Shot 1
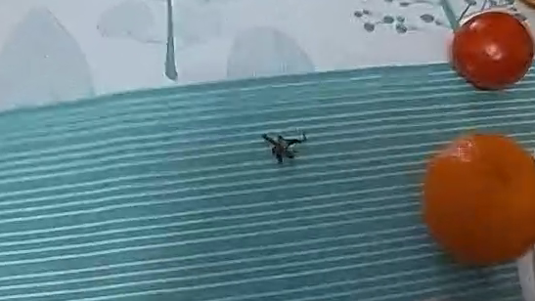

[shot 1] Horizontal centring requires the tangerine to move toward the left.
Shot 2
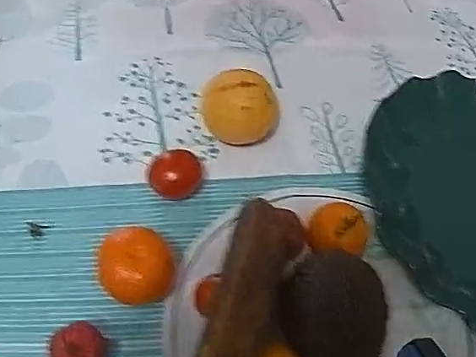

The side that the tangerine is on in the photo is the left.
